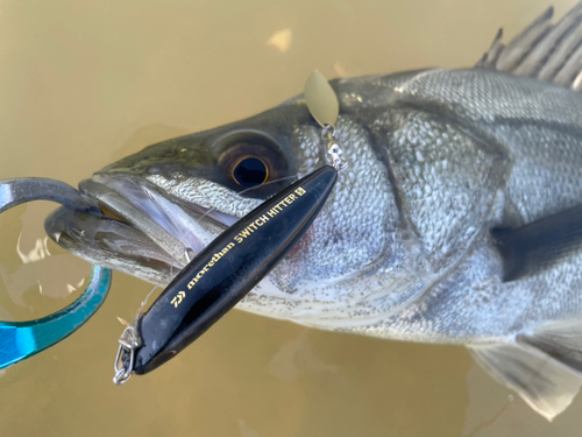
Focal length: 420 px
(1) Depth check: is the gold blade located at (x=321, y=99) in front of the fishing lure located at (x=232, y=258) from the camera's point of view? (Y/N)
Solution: N.
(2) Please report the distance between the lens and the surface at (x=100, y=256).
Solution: 14.2 centimeters.
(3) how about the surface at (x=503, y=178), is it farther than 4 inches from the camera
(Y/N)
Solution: Y.
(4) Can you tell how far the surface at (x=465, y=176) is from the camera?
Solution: 15.9 centimeters.
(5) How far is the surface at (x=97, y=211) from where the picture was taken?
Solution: 14.7 centimeters.
